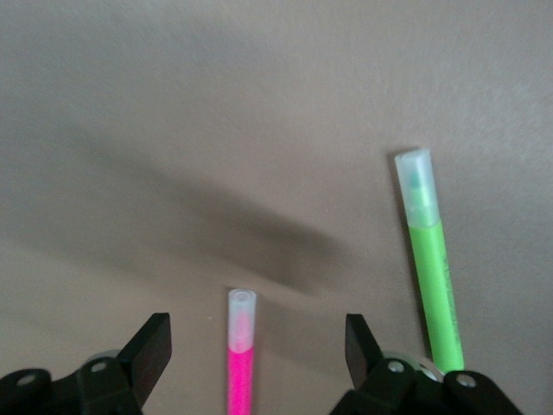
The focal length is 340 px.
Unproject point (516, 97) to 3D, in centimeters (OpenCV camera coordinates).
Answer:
(10.4, -5.0, 14.6)

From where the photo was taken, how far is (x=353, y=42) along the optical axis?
14.7 centimetres

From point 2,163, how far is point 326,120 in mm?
183

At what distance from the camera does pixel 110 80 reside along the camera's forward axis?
16.6 cm

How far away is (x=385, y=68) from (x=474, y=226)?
0.293ft

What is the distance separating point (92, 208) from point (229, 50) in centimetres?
11.7

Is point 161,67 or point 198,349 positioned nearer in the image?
point 161,67

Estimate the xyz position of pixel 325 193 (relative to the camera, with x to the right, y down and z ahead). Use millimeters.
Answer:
(24, -9, 172)

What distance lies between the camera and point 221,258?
0.631ft

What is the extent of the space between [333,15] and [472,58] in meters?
0.062

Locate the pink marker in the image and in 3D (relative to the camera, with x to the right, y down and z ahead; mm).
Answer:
(241, 362), at (-23, 93, 205)

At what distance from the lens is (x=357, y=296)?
0.190 meters

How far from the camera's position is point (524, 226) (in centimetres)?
16.4

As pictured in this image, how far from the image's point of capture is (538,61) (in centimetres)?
14.0

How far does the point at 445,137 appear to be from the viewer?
155 millimetres

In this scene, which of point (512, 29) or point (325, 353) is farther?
point (325, 353)

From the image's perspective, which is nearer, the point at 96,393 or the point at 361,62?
the point at 96,393

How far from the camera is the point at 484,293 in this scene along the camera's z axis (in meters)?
0.179
